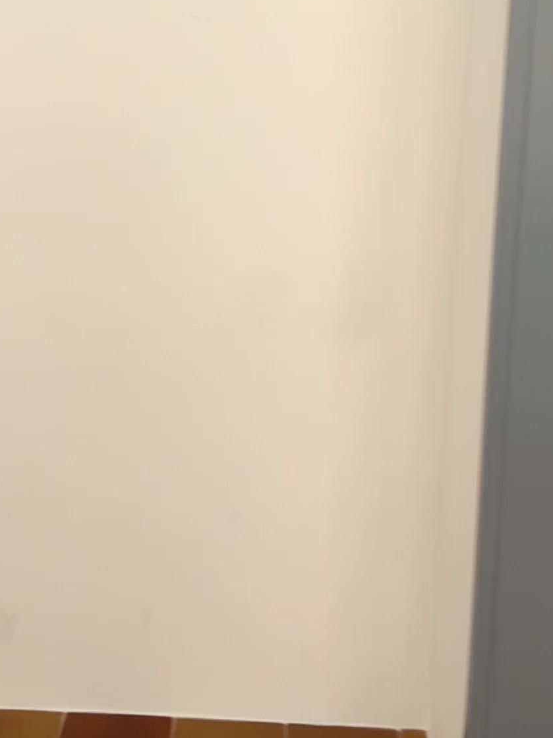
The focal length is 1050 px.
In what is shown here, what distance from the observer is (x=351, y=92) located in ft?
6.60

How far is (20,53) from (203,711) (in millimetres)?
1491

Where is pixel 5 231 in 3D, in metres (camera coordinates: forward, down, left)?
(2.08, -0.28, 0.55)

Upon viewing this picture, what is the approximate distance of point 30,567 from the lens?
232 cm

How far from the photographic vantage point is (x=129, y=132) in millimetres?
2022

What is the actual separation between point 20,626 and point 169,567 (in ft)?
1.20

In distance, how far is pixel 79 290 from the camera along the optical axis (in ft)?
6.97

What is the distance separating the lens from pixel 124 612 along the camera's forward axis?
2.36 metres

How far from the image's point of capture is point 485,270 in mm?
1807

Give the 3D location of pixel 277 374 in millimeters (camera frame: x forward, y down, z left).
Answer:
(2186, 11, -2)

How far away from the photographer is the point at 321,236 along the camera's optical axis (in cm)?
210

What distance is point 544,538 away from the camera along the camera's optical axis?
187 centimetres

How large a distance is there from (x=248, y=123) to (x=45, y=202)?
1.44 feet

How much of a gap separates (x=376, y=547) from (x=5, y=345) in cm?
90

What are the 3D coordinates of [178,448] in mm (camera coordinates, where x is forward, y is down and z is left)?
(2237, 168, 208)

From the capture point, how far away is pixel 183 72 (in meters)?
1.99

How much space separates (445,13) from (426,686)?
1.42 metres
